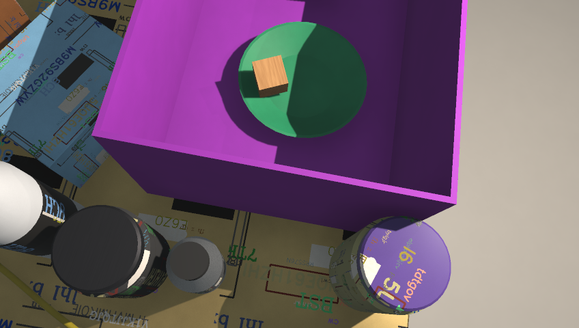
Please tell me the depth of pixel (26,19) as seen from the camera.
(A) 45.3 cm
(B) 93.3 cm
(A)
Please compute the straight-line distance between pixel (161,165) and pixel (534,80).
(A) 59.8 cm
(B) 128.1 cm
(B)
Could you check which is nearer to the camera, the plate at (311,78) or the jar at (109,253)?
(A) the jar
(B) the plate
(A)
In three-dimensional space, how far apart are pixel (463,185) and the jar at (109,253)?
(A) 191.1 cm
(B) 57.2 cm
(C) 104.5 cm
(C)
